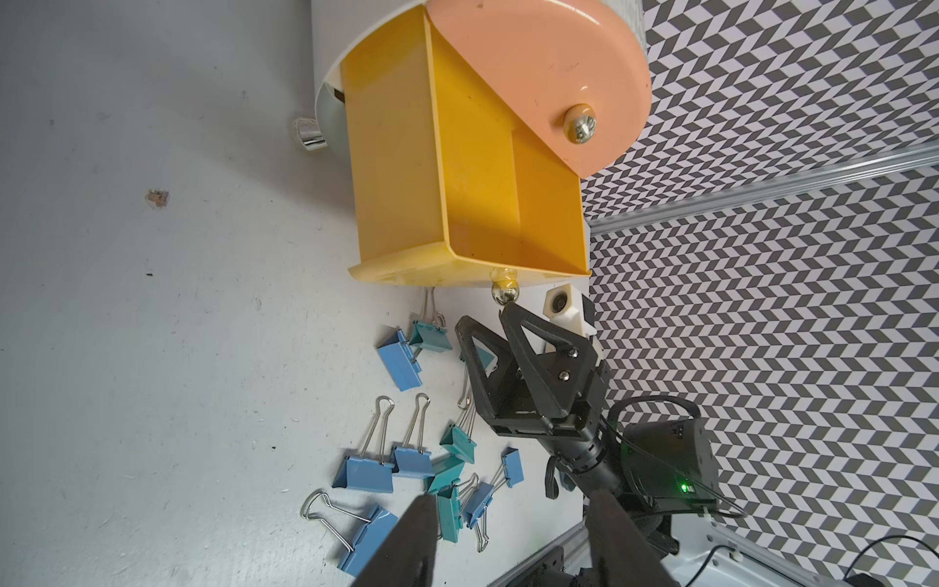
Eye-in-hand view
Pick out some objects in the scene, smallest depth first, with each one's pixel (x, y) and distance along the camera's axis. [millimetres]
1. blue binder clip: [360, 473], 291 mm
2. blue binder clip: [369, 537], 299 mm
3. blue binder clip: [399, 359], 329 mm
4. blue binder clip: [409, 462], 337 mm
5. blue binder clip: [447, 470], 380 mm
6. teal binder clip: [456, 441], 397 mm
7. blue binder clip: [457, 440], 401 mm
8. blue binder clip: [476, 506], 422 mm
9. blue binder clip: [511, 461], 508 mm

